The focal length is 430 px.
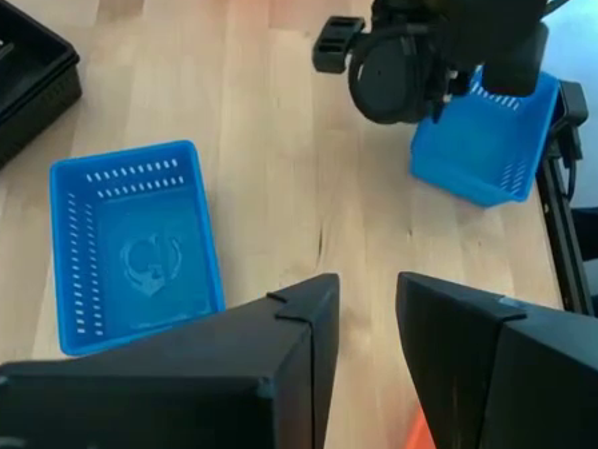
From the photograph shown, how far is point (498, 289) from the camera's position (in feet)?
1.422

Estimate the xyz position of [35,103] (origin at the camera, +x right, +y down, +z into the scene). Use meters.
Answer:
(-0.239, -0.110, 0.404)

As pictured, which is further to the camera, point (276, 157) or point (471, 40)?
point (276, 157)

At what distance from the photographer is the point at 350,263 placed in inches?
16.91

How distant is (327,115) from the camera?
1.596ft

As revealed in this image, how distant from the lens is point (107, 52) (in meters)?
0.490

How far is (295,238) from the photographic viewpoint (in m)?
0.433

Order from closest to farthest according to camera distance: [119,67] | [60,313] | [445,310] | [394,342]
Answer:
[445,310], [60,313], [394,342], [119,67]

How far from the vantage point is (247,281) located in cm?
41.5

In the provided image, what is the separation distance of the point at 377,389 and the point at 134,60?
0.430 m

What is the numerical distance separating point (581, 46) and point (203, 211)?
1829 mm

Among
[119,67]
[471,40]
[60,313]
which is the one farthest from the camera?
[119,67]

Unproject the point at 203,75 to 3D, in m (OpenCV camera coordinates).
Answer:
(-0.107, -0.167, 0.491)

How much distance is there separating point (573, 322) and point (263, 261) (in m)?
0.372

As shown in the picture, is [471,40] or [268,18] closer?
[471,40]

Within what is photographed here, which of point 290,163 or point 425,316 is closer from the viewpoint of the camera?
point 425,316

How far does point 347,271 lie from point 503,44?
0.800 ft

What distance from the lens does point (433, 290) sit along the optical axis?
0.082 m

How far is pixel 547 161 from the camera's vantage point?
46.1 centimetres

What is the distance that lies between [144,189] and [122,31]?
20.8 cm

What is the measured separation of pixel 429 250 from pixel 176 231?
25.4 centimetres

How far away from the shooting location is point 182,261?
1.356ft

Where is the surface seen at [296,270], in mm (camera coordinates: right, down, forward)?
(-1, 45, 423)
